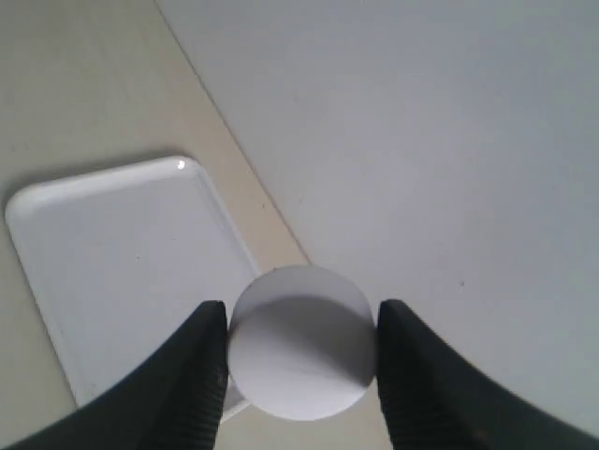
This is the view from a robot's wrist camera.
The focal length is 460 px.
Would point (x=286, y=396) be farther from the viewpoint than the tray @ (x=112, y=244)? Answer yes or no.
No.
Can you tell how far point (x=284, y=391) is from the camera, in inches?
3.0 in or so.
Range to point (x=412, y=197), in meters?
Point (x=412, y=197) sits about 0.383 m away.
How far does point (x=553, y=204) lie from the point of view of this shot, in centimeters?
29.6 cm or so.
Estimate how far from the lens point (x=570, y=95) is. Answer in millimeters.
Estimated at 270 mm.
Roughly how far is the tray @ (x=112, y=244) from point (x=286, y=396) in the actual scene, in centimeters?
Just about 40.0 cm.
